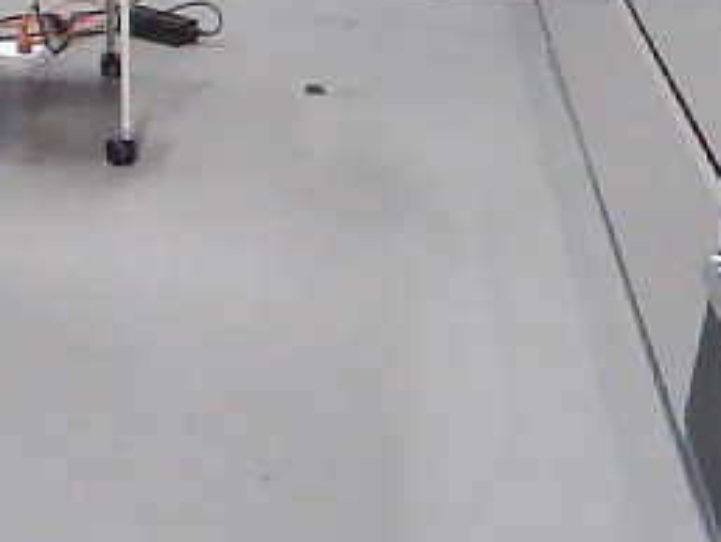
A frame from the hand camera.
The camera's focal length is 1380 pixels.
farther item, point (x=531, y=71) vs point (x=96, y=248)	point (x=531, y=71)
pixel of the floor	(x=178, y=419)
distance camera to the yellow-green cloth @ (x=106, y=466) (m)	yellow-green cloth not found
